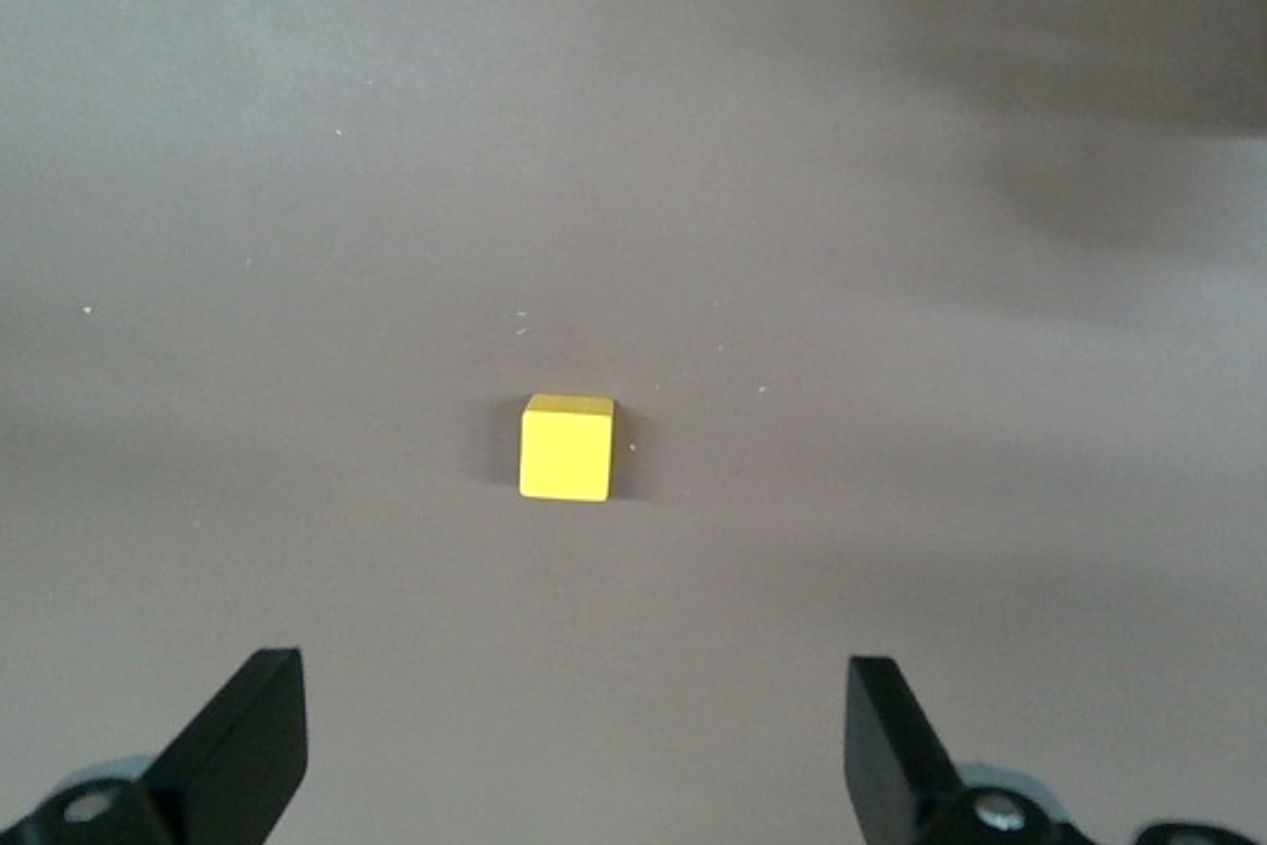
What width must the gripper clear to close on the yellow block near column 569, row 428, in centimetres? roughly 4.9 centimetres
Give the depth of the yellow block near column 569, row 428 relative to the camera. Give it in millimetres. 510 millimetres, roughly.
